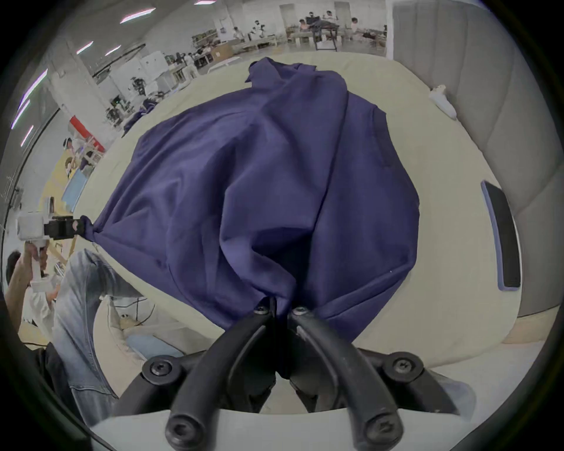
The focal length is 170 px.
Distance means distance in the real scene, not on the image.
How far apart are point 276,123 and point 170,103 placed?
723 mm

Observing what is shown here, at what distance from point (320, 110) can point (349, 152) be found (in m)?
0.087

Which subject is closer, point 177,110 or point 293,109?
point 293,109

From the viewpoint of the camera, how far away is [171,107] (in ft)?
1.537

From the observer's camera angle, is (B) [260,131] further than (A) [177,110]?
No

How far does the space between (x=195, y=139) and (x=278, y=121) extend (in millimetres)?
151

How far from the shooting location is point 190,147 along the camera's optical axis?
0.240m

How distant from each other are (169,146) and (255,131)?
18.8cm

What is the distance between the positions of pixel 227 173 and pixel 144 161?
23.3 centimetres

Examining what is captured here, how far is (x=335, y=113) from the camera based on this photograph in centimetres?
20.7

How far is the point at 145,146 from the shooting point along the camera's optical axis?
0.284 m

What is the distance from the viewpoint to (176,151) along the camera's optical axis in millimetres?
248

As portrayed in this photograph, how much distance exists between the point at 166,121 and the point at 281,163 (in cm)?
34.3

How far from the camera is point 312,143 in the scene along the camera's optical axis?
0.648 feet

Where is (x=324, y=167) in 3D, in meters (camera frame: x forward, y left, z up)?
(0.187, -0.050, 0.070)

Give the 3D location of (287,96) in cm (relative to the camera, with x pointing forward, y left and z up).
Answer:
(21.9, -0.9, 21.1)

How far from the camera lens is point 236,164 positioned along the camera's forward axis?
0.675ft

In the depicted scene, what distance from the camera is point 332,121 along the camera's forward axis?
20.3cm

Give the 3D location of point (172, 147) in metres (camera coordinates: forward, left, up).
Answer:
(0.253, 0.211, 0.152)

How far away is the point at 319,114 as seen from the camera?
0.685ft
